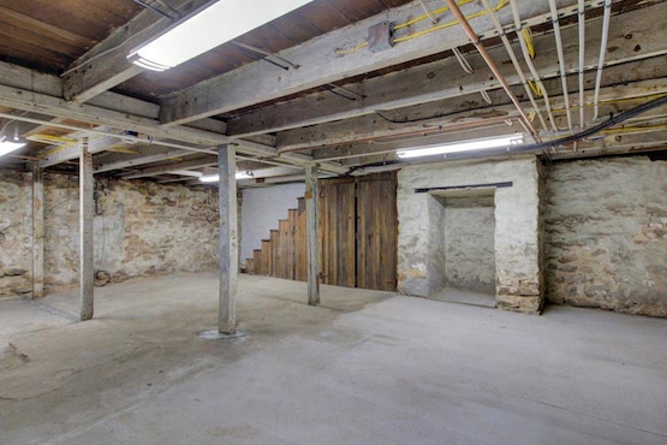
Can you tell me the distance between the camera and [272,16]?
4.09 ft

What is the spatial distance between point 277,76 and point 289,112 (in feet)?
2.96

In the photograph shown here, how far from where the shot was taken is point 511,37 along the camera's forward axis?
6.35ft

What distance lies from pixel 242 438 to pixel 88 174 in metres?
3.83

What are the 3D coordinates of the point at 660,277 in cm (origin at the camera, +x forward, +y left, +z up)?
(427, -399, -67)

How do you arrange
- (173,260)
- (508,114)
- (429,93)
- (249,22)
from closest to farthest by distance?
(249,22), (429,93), (508,114), (173,260)

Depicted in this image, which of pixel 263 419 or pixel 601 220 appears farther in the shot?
pixel 601 220

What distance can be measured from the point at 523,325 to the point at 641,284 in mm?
1811

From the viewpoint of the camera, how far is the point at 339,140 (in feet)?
11.2

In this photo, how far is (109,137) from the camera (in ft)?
11.8

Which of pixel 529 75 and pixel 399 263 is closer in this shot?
pixel 529 75

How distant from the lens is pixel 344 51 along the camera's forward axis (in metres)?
1.79

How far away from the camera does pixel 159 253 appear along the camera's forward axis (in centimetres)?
711

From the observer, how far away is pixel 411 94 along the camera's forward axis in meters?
2.33

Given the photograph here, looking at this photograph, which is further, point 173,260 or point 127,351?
point 173,260

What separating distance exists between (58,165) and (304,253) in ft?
14.6

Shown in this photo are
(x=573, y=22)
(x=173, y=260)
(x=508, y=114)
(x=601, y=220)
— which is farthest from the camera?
(x=173, y=260)

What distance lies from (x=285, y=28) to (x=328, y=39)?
0.79 feet

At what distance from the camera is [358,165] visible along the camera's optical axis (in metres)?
5.31

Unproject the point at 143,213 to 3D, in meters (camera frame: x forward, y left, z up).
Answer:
(6.87, 3.92, 0.19)

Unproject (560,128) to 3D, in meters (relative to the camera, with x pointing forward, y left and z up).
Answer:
(3.21, -2.11, 0.88)

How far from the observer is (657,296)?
4.29 meters

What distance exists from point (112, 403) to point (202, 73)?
7.50 feet
